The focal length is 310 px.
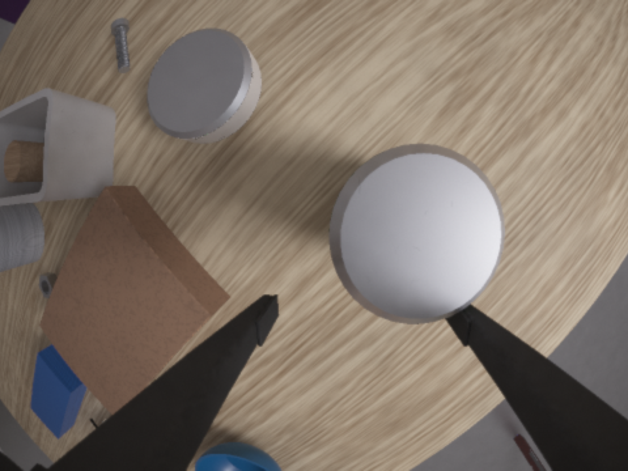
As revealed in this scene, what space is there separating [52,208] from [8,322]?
243 millimetres

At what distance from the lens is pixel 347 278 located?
104 millimetres

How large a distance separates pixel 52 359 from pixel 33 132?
0.247 meters

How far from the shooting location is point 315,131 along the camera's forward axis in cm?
21.5

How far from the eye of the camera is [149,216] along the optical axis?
22.3 centimetres

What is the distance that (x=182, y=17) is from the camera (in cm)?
21.1

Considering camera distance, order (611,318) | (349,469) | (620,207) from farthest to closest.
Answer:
(611,318), (349,469), (620,207)

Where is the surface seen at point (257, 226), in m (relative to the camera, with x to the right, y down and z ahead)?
(-0.043, -0.006, 0.230)

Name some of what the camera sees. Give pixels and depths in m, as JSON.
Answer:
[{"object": "bin", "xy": [67, 148], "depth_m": 0.176}, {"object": "box", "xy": [126, 297], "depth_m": 0.205}, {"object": "bowl", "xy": [234, 463], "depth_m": 0.267}, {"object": "cylinder", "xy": [24, 161], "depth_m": 0.172}, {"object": "can", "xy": [416, 233], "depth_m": 0.099}, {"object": "bolt", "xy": [121, 34], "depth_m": 0.204}]

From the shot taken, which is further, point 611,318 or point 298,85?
point 611,318

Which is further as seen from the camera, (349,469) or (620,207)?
(349,469)

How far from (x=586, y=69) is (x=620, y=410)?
1.973m

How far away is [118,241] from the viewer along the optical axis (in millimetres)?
199

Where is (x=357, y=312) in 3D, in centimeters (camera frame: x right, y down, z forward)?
(3.3, 5.9, 23.2)

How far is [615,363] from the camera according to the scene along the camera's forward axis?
0.863 meters

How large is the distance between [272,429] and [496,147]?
0.321 metres

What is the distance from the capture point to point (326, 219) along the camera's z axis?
0.224m

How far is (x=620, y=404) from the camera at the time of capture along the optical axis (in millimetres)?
888
